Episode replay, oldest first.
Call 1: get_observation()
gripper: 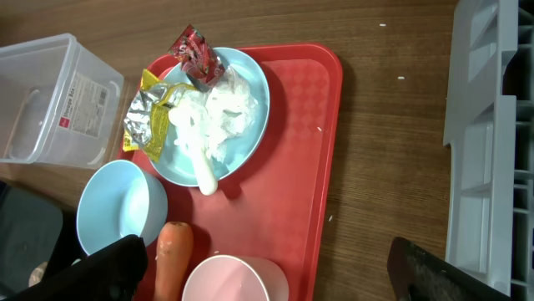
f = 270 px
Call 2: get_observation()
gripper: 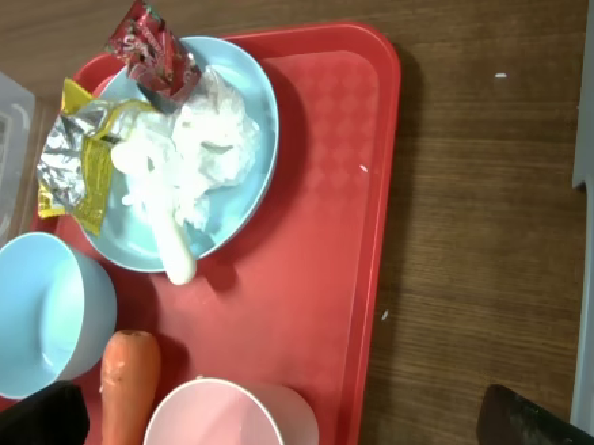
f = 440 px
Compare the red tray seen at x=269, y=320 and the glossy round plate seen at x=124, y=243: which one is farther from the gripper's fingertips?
the glossy round plate

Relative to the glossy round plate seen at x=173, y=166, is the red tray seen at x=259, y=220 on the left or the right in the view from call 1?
right

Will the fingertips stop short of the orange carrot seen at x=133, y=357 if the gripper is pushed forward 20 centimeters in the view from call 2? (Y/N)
N

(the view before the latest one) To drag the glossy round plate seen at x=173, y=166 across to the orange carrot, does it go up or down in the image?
down

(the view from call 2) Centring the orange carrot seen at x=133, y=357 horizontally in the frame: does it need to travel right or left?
right

